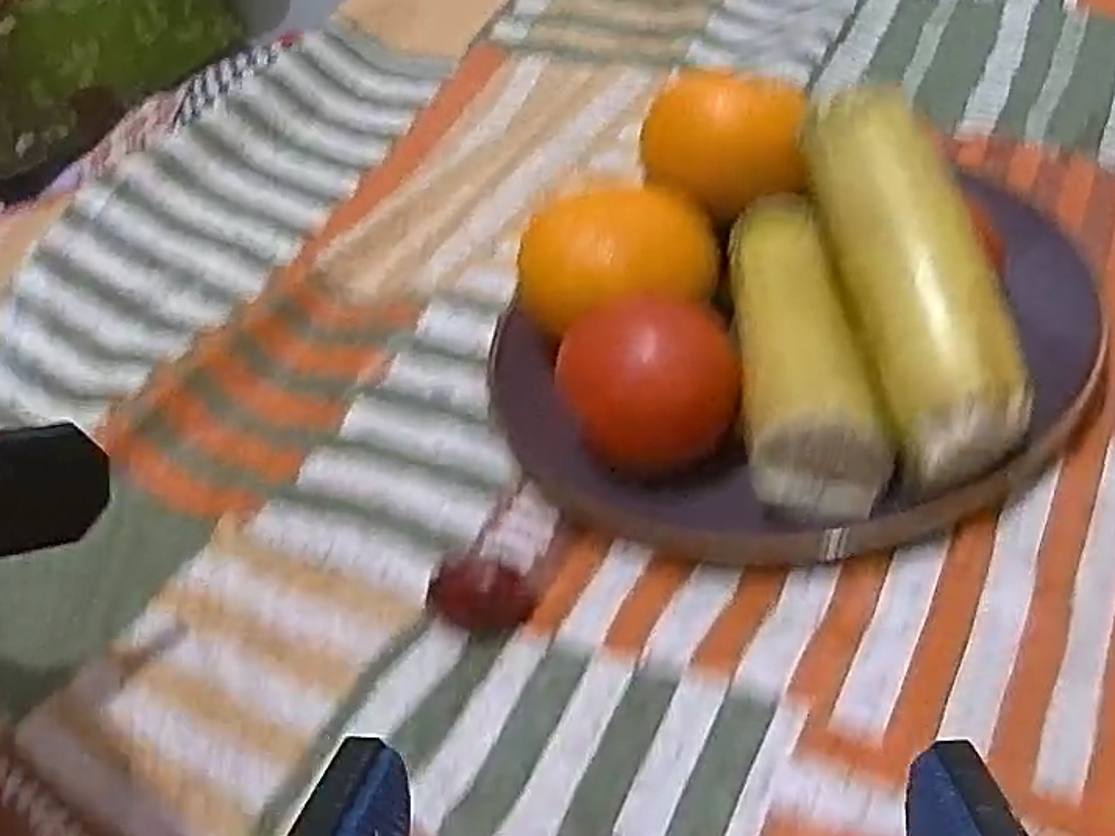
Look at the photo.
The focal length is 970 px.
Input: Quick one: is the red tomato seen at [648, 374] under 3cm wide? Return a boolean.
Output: false
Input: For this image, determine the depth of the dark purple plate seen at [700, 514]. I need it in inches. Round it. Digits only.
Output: 10
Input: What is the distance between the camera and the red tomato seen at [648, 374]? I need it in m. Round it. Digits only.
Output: 0.24
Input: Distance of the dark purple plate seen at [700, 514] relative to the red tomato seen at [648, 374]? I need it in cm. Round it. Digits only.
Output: 4
